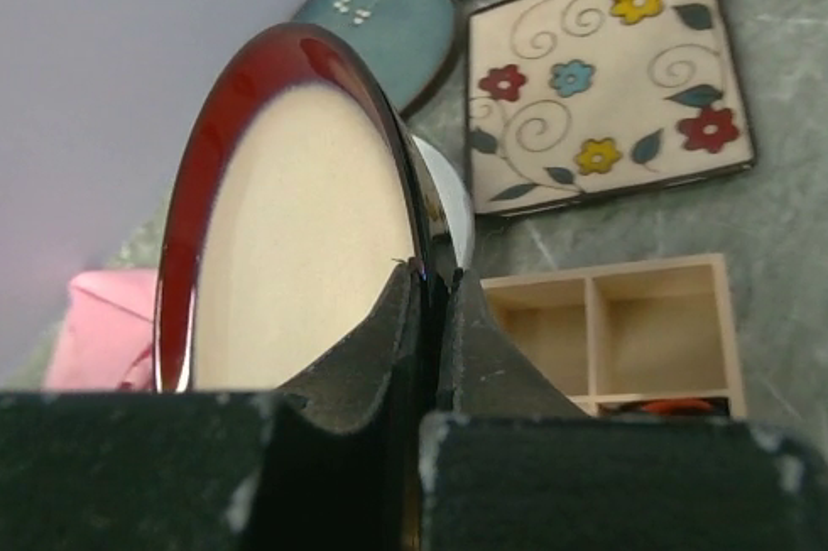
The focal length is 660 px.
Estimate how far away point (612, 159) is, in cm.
48.5
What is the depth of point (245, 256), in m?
0.231
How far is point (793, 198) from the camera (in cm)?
43.1
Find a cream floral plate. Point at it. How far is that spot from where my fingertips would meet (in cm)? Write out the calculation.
Where the fingertips would meet: at (444, 282), depth ≈ 14.9 cm
Cream floral plate: at (605, 85), depth ≈ 51.8 cm
Forward = object depth - fingertip depth = 51.8 - 14.9 = 36.9 cm
Right of the fingertips ≈ 11.1 cm
Down from the fingertips ≈ -11.0 cm
Straight-line distance = sqrt(forward^2 + right^2 + down^2) = sqrt(36.9^2 + 11.1^2 + (-11.0)^2) = 40.1 cm
